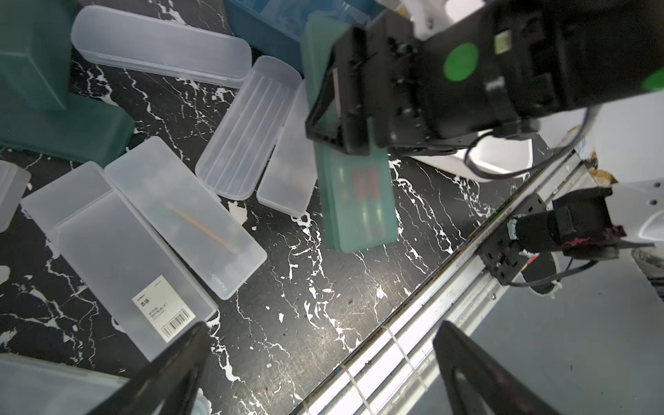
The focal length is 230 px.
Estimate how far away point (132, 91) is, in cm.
31.2
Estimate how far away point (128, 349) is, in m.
0.242
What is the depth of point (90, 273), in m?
0.231
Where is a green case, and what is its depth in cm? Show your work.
Pixel: (86, 133)
Endpoints: (59, 157), (72, 93)
Apparent span = sqrt((72 - 59)**2 + (157 - 93)**2) = 65 px
True span ~ 7.3 cm
Distance = focal length * true span / apparent span = 230 * 7.3 / 65 = 25.8 cm
